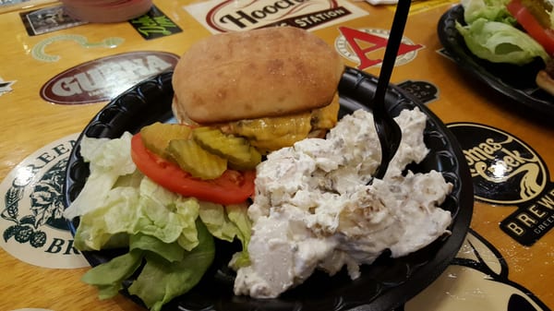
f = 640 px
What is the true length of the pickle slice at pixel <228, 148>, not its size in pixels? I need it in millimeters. 43mm
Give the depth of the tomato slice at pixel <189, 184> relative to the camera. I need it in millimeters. 355mm
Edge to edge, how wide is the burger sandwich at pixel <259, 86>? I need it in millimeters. 102mm
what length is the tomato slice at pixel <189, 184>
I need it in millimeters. 71mm
